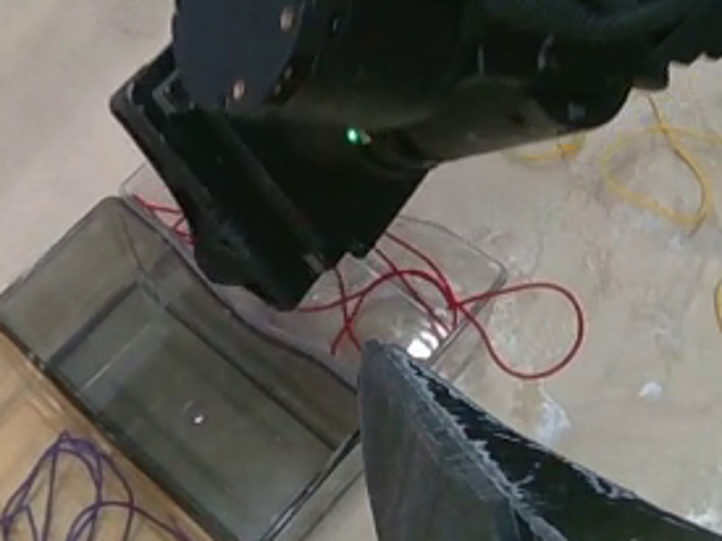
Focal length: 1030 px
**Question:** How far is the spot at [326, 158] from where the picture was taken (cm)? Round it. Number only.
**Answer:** 33

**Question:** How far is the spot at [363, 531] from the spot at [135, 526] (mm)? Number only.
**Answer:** 101

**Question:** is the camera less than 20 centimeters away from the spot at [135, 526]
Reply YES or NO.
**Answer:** NO

